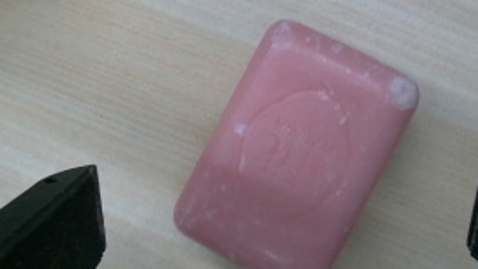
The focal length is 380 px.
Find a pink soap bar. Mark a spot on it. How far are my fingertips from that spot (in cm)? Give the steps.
Where the fingertips would meet: at (280, 176), depth ~ 11.2 cm
Pink soap bar: at (321, 108), depth ~ 11.1 cm
Ahead = object depth - fingertip depth = 11.1 - 11.2 = -0.1 cm
Right of the fingertips ~ 1.2 cm
Down from the fingertips ~ -2.0 cm
Straight-line distance = sqrt(ahead**2 + right**2 + down**2) = sqrt((-0.1)**2 + 1.2**2 + (-2.0)**2) = 2.3 cm
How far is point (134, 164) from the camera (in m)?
0.148
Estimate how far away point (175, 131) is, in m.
0.147
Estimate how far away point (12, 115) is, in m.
0.154
